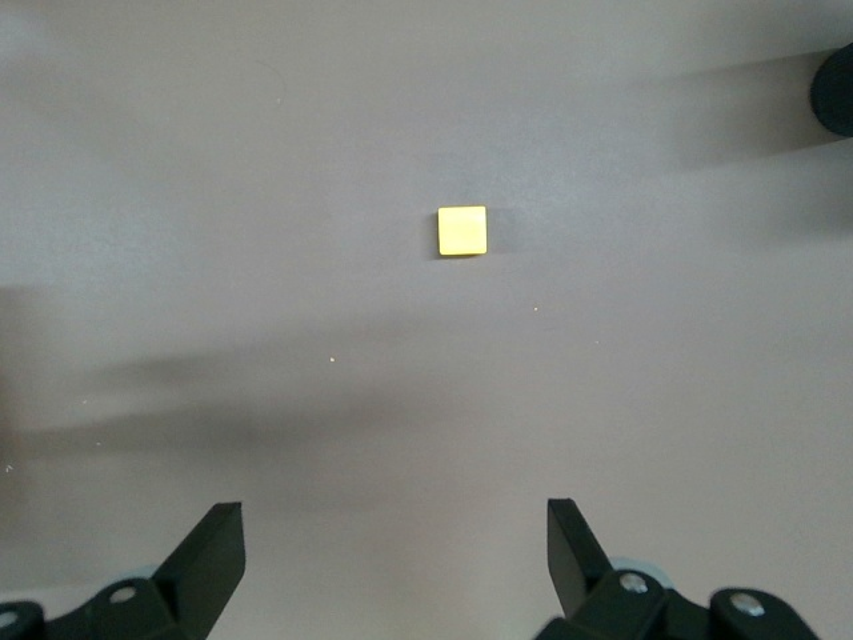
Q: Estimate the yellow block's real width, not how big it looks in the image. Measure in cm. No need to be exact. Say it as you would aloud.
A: Five centimetres.
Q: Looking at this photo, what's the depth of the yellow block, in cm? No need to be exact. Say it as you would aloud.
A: Fifty-four centimetres.
